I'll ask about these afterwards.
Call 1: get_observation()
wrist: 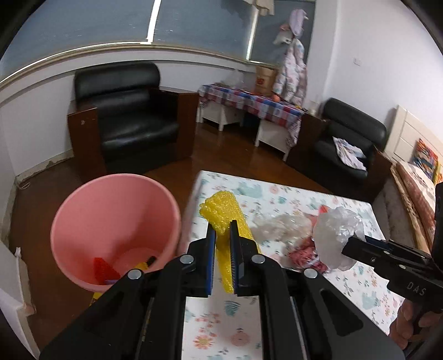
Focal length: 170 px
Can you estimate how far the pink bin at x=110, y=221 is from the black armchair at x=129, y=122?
About 935 millimeters.

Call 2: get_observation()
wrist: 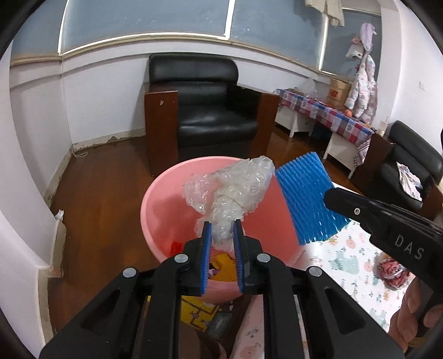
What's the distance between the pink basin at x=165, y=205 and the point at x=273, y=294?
About 235 millimeters.

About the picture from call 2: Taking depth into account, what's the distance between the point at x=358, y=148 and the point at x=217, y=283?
About 1588 millimeters.

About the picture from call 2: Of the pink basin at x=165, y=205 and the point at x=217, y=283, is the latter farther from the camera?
No.

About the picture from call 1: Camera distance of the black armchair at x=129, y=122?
About 996 millimeters.

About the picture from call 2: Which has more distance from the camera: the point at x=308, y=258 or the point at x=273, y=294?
The point at x=308, y=258.

